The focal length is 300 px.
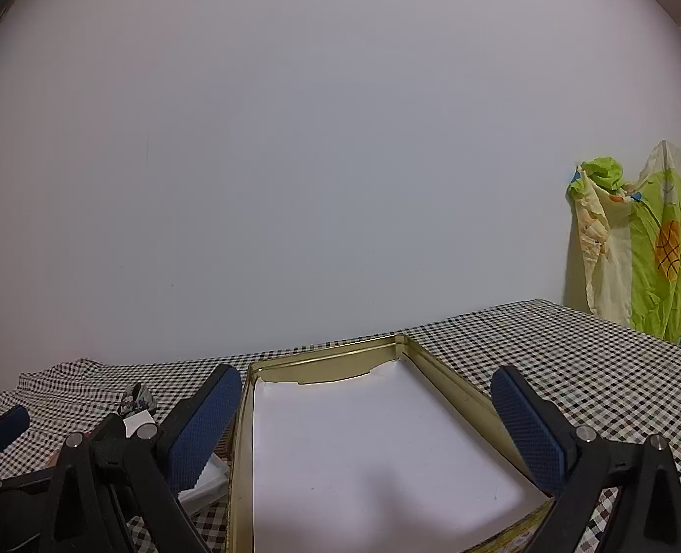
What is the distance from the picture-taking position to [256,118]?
0.396 meters

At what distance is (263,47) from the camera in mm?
351

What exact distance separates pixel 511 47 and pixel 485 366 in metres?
0.554

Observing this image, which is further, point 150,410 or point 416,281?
point 416,281

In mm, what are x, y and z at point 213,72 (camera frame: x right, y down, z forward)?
(-200, -308, 355)

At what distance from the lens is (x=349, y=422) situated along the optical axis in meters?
0.259

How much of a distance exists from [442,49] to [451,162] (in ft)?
0.658

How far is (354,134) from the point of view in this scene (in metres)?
0.415

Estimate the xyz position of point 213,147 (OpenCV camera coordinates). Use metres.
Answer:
(-0.191, -0.190, 0.396)

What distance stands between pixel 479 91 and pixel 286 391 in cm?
53.3

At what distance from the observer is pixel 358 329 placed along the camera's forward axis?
50.3cm

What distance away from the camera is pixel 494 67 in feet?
1.261

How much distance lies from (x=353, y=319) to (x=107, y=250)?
0.424 m

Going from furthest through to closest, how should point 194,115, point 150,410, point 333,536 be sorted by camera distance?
point 194,115 > point 150,410 > point 333,536

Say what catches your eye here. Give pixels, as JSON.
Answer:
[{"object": "gold tin", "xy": [332, 352]}]

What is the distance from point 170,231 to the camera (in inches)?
15.83

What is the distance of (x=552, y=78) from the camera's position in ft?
1.286

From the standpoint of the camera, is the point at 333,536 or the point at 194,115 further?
the point at 194,115
